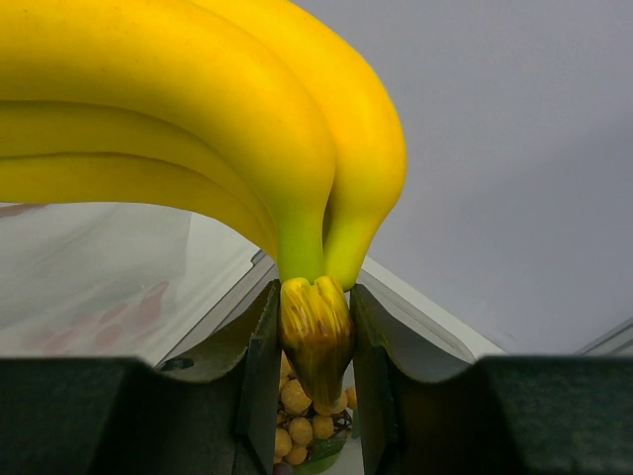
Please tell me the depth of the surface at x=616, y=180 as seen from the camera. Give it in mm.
roughly 528 mm
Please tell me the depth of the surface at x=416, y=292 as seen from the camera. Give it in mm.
roughly 718 mm
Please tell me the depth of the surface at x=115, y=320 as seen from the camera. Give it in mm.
roughly 400 mm
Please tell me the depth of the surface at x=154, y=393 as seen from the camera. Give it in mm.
roughly 33 mm
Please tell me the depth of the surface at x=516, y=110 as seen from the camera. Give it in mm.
roughly 529 mm
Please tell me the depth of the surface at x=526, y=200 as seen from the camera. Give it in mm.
roughly 581 mm
